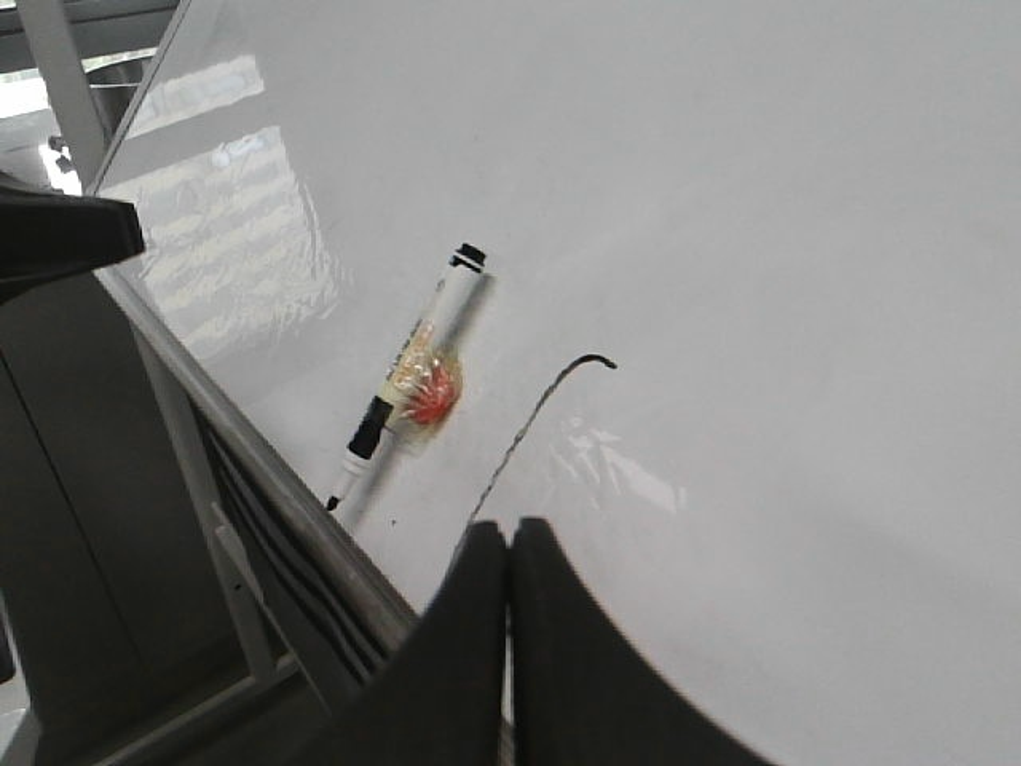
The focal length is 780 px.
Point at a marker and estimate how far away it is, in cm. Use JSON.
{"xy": [431, 335], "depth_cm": 35.4}
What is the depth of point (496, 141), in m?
0.38
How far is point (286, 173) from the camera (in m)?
0.53
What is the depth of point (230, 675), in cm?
124.6
